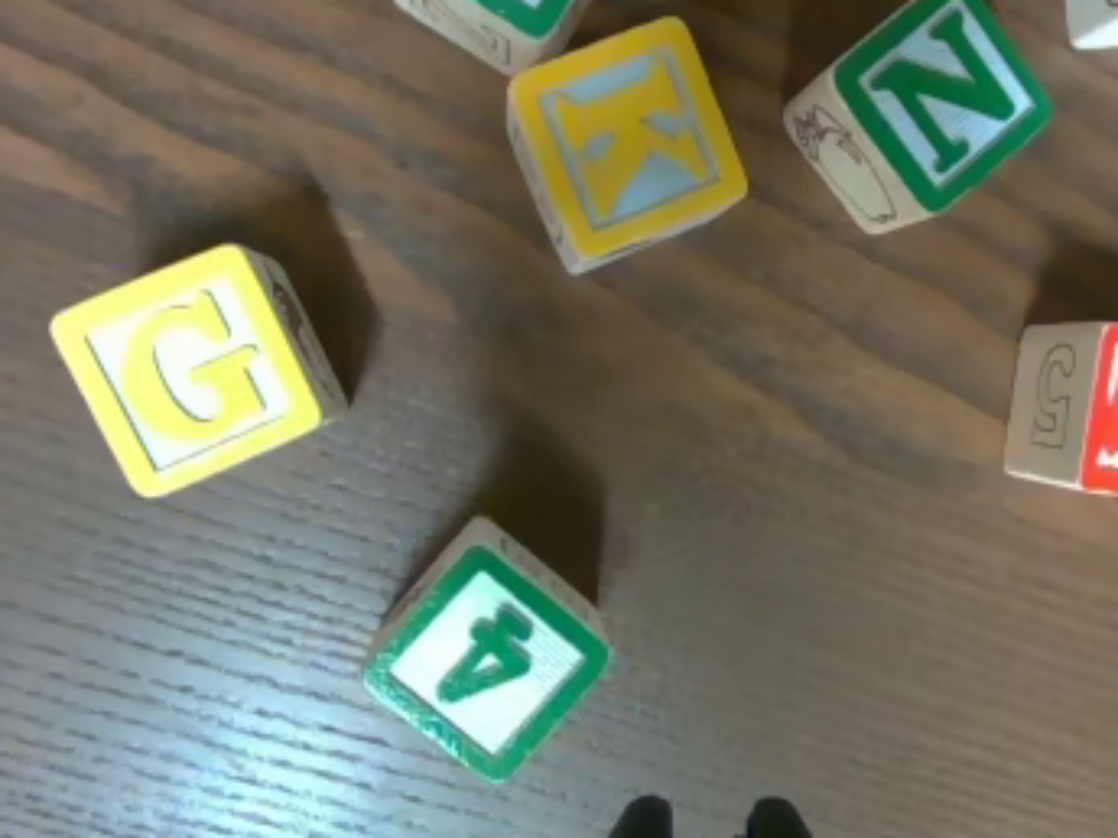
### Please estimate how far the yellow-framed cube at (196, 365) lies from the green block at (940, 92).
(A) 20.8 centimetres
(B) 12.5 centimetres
(B)

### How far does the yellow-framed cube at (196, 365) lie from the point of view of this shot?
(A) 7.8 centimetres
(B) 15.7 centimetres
(B)

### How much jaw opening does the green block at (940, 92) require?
2.9 centimetres

